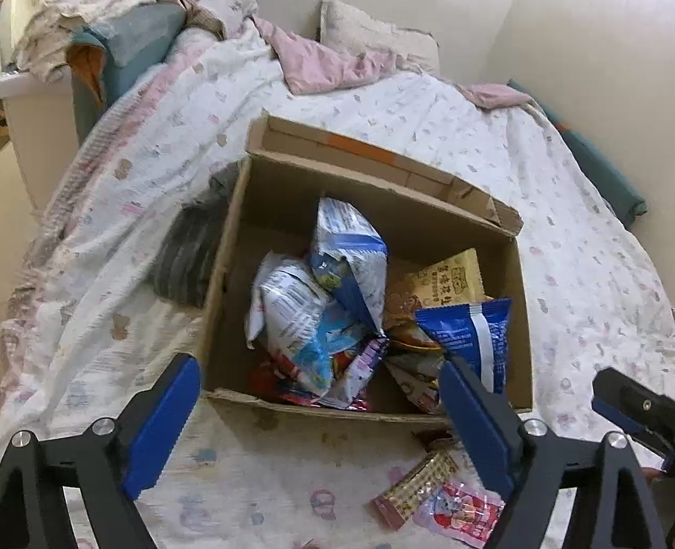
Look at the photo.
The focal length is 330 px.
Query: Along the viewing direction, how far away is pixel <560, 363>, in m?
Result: About 0.38 m.
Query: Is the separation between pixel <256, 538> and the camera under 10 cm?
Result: no
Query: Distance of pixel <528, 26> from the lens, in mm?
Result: Around 1123 mm.
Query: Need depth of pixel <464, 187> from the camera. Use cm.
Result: Estimated at 44 cm.
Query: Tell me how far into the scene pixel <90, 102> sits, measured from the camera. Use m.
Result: 0.31 m or so.
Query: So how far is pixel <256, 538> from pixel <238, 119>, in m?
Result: Close to 0.57 m.
